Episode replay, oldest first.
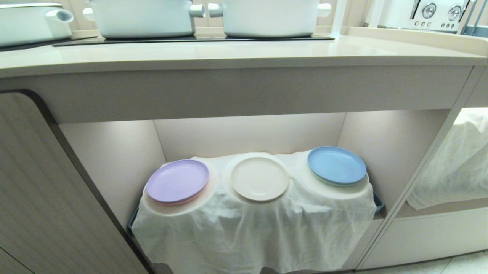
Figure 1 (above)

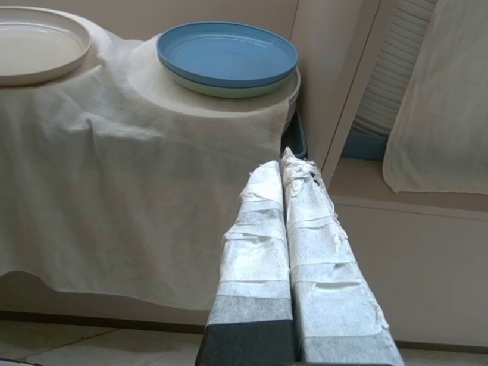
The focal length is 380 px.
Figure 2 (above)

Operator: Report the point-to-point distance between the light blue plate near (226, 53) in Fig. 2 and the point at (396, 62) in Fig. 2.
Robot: 9.5 inches
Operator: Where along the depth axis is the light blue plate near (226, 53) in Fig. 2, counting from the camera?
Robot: 22.6 inches
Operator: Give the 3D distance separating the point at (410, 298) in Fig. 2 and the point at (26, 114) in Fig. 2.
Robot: 24.6 inches
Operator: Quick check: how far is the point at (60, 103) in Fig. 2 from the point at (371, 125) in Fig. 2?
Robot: 15.6 inches
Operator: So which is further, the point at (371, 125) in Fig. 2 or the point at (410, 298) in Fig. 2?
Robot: the point at (410, 298) in Fig. 2
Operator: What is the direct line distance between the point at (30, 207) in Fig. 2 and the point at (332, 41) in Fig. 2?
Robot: 16.4 inches
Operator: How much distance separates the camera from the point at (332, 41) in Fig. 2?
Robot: 16.9 inches
